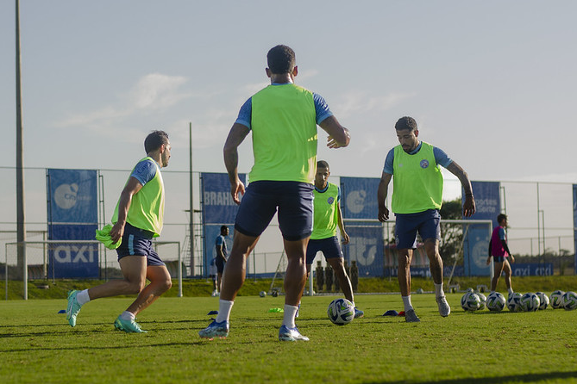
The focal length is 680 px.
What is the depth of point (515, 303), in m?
9.570
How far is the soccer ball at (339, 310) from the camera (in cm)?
695.3
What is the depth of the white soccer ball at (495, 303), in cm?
943.0
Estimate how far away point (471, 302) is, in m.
9.602
